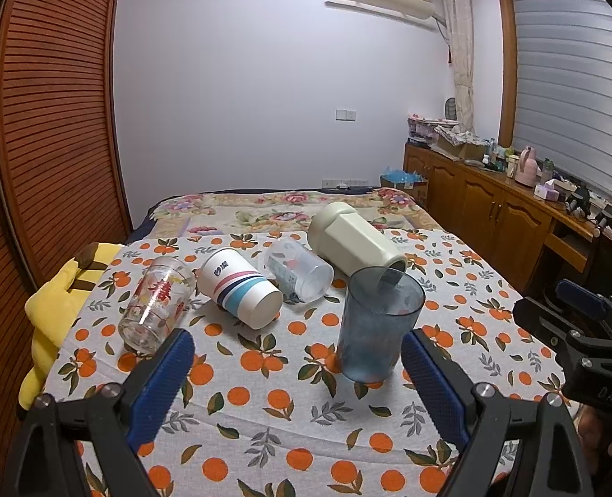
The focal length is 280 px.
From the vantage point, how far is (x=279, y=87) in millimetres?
1875

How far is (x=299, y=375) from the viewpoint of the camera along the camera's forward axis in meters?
0.250

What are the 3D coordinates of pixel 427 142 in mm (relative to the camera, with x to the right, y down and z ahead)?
(995, -871, 1995)

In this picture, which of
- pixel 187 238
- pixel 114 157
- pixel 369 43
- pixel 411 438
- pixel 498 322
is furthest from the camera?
pixel 369 43

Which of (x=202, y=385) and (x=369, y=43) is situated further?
(x=369, y=43)

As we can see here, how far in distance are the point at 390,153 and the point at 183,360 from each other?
2524 mm

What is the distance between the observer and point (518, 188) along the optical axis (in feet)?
3.957

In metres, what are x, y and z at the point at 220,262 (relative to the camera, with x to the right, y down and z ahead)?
(-0.096, 0.016, 0.302)

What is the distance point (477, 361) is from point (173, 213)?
50.39 inches

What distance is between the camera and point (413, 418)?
206 mm

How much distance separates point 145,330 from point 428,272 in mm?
409

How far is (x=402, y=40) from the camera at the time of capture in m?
1.783

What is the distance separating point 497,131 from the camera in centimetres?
161.0

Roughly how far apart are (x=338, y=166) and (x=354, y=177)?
18.5 centimetres

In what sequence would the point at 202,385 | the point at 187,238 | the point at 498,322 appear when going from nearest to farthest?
the point at 202,385 < the point at 498,322 < the point at 187,238

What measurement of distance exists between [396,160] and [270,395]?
97.54 inches

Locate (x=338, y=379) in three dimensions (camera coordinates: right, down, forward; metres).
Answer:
(0.032, 0.127, 0.248)

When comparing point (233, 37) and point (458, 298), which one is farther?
point (233, 37)

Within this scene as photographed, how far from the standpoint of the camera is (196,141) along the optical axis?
195.4cm

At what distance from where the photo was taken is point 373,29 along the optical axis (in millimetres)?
1713

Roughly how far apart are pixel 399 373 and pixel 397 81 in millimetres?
2433

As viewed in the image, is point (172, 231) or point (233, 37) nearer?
point (172, 231)

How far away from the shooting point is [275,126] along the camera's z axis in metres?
2.032
